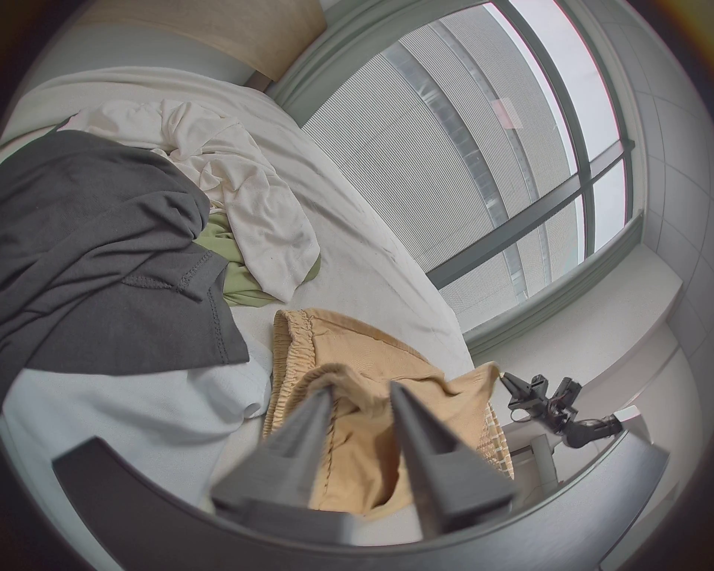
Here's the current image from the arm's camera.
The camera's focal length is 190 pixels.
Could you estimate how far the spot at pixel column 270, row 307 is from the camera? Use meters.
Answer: Close to 0.191m.
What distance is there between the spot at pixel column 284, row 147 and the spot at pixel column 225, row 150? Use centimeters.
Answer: Straight line: 36.6cm.
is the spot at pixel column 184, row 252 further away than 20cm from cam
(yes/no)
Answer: No.
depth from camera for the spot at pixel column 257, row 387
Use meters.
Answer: Somewhere near 0.112m.
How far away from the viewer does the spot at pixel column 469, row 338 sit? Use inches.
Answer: The camera is 63.3in from the spot at pixel column 469, row 338.
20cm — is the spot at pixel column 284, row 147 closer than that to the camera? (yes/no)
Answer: No.
